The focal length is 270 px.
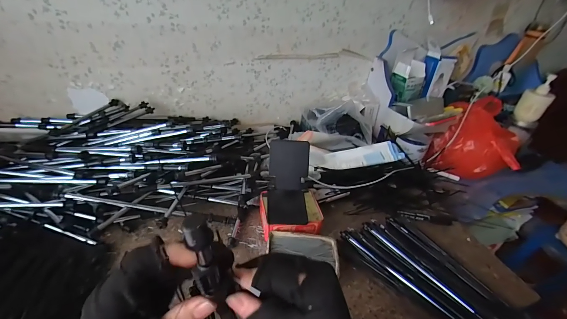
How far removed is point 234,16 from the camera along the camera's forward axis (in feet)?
2.25

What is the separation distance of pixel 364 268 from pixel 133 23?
728mm

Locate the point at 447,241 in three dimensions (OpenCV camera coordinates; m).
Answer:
(0.354, 0.177, 0.600)

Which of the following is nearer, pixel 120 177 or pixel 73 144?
pixel 120 177

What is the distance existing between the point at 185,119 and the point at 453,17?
888 mm

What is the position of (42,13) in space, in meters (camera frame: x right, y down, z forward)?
(-0.507, -0.309, 0.569)

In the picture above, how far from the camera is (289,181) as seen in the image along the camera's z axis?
0.54 meters

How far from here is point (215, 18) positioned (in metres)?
0.67

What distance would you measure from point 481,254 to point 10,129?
43.73 inches

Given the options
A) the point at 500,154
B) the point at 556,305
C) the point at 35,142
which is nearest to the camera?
the point at 35,142

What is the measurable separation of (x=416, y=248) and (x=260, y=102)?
0.57 metres

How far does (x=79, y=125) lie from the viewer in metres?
0.65

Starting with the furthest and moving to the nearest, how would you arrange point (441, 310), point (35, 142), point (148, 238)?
point (35, 142) > point (148, 238) > point (441, 310)

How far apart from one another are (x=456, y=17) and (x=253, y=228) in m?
0.91

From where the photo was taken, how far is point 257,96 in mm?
829

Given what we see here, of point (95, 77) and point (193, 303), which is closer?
point (193, 303)

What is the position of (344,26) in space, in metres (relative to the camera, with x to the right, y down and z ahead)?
(0.174, -0.379, 0.782)

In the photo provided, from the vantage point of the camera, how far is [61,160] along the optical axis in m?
0.58

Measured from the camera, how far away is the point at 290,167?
1.767 feet

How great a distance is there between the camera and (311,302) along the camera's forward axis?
0.20m

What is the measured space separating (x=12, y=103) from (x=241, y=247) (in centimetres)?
65.1

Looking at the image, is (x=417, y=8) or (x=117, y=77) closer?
(x=117, y=77)

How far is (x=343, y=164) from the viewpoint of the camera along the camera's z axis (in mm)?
723
